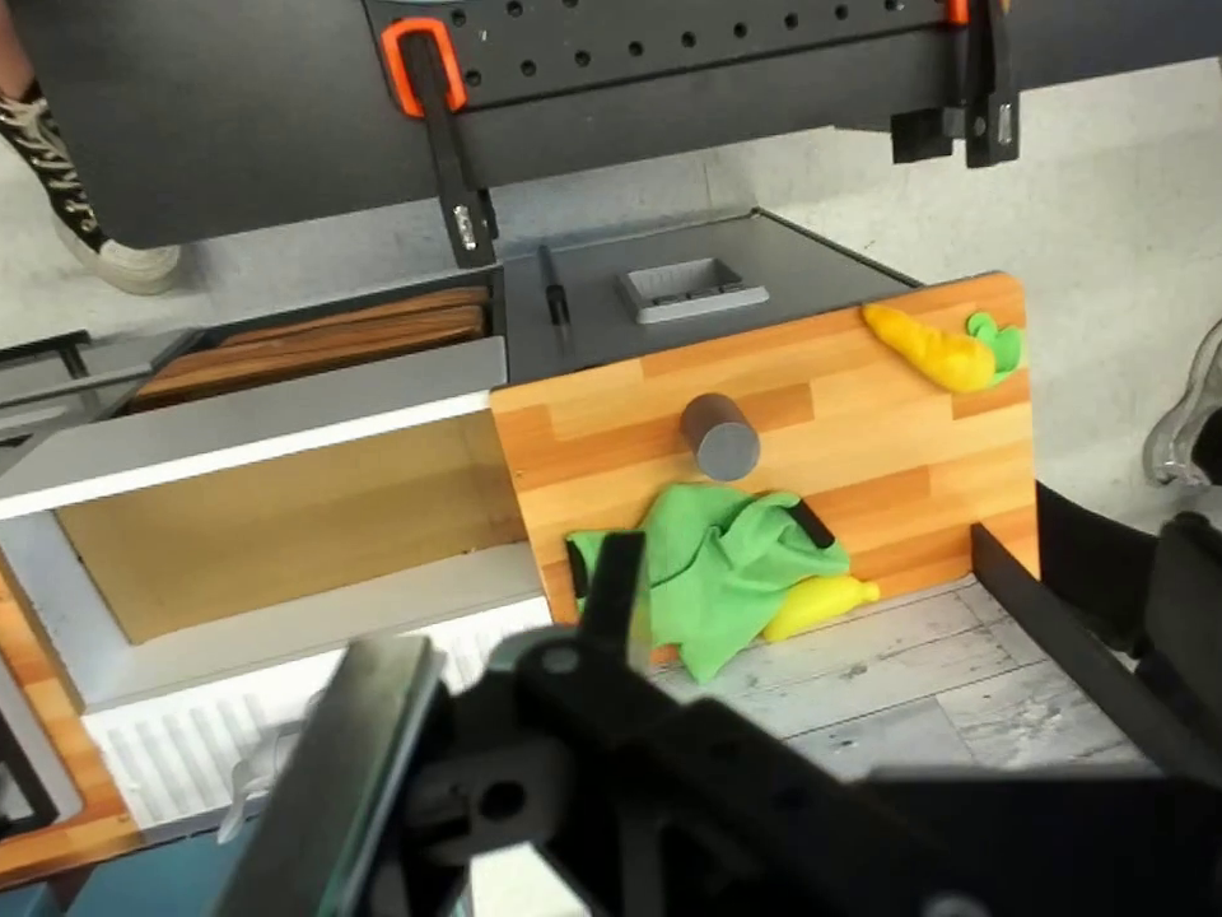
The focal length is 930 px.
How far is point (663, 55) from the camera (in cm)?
44.0
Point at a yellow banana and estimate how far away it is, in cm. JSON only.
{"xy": [812, 608], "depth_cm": 71.9}
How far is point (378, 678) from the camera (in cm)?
10.6
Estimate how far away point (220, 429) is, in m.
0.66
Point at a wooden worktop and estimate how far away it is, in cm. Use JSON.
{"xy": [876, 447], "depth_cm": 71.5}
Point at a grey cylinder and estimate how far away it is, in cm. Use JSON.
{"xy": [718, 436], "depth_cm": 61.9}
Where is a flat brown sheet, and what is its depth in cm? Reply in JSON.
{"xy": [301, 521], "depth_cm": 73.8}
